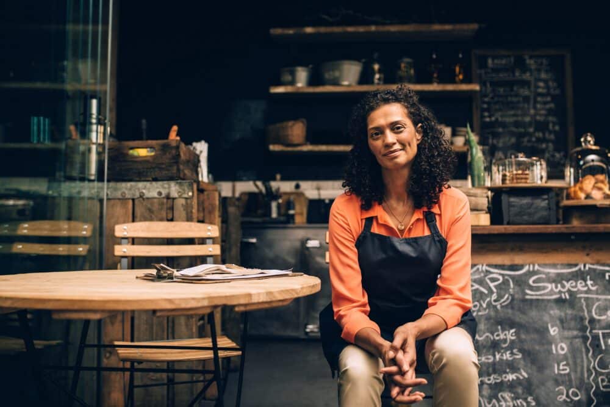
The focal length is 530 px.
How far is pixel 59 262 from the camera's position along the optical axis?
237 cm

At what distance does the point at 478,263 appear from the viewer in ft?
8.13

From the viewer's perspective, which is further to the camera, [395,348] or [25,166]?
[25,166]

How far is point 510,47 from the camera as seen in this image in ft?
16.8

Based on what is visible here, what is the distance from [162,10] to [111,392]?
4139mm

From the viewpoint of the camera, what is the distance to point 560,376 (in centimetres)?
238

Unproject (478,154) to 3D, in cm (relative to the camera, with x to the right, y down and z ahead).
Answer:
(92, -26, 283)

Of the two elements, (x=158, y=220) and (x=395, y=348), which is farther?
(x=158, y=220)

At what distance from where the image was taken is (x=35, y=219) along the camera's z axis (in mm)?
2146

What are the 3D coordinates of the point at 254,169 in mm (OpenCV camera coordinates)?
(-502, -330, 5227)

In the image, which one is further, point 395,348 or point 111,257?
point 111,257

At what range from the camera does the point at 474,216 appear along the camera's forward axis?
2482mm

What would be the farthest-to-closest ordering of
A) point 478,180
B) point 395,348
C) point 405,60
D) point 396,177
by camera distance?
point 405,60, point 478,180, point 396,177, point 395,348

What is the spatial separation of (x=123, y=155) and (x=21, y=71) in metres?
0.73

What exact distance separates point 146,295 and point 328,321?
72 cm

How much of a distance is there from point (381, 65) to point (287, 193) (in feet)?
5.05

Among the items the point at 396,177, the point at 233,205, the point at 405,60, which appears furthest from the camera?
the point at 405,60

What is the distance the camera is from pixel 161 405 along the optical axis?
8.14 ft

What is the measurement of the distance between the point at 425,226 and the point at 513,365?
1094 millimetres

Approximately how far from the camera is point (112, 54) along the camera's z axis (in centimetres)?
522

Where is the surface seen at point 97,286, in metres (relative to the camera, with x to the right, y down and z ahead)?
(-0.52, 0.21, 1.33)

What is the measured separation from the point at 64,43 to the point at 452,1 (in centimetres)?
394

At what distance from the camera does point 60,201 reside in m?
2.38
